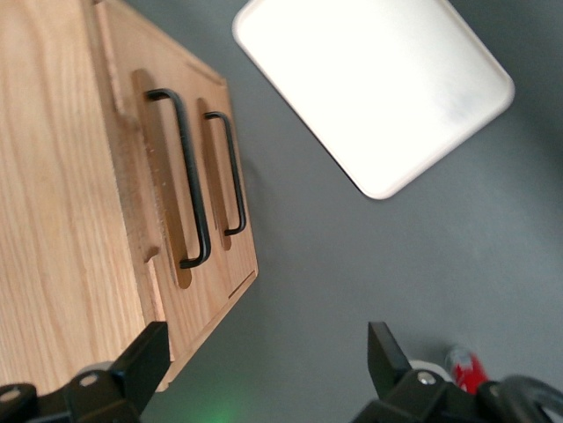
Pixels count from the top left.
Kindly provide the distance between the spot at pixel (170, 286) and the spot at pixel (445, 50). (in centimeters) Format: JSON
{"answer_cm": 50.9}
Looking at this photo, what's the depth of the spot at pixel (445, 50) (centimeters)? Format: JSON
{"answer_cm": 50.9}
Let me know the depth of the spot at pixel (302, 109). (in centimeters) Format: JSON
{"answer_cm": 55.6}
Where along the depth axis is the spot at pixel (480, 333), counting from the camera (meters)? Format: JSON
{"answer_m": 0.558}
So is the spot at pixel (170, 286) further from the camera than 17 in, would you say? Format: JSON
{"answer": false}
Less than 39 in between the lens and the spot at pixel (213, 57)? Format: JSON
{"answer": true}
